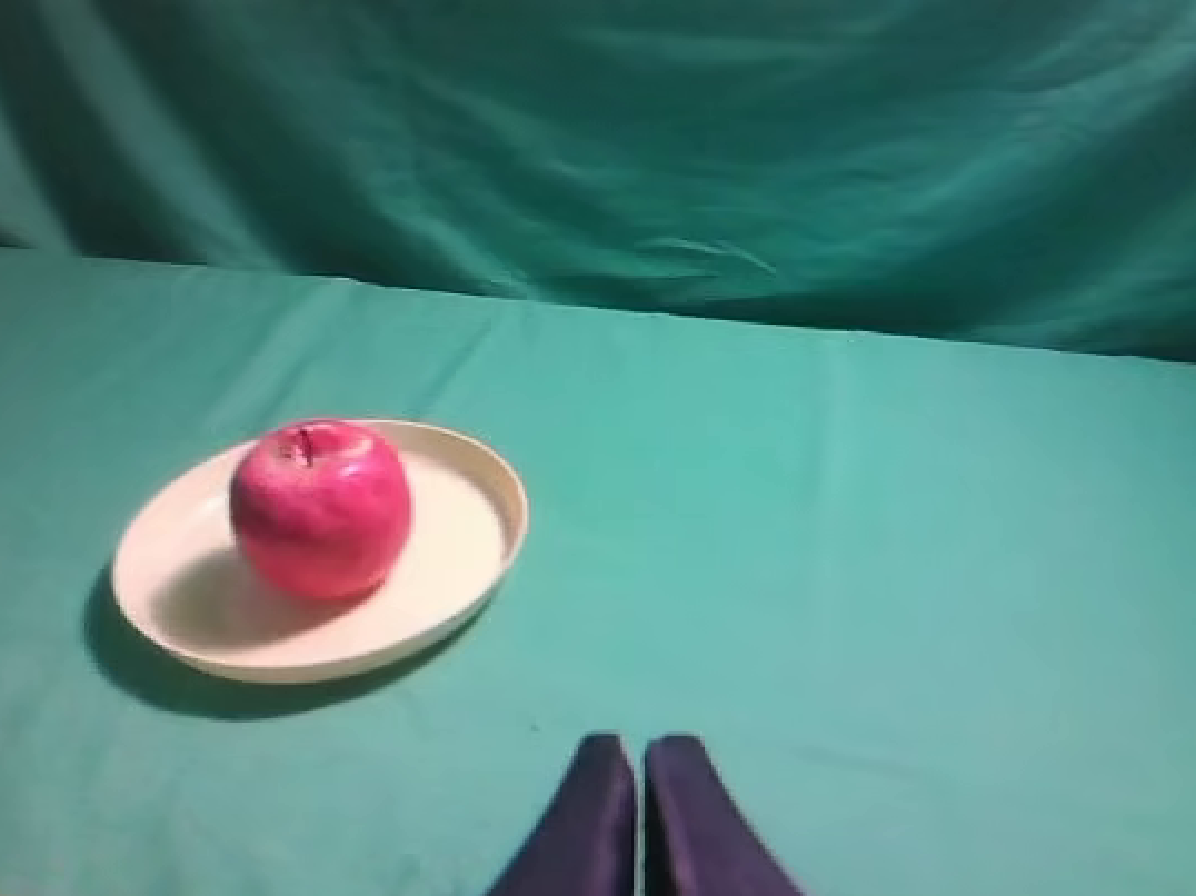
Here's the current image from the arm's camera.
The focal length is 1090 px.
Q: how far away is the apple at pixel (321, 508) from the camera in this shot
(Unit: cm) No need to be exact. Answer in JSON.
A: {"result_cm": 46}
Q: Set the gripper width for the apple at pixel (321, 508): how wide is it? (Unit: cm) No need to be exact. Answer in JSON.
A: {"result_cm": 8}
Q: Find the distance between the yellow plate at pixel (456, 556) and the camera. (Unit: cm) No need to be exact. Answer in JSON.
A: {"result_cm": 52}
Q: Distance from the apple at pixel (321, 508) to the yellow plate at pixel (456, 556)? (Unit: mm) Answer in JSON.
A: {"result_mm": 83}
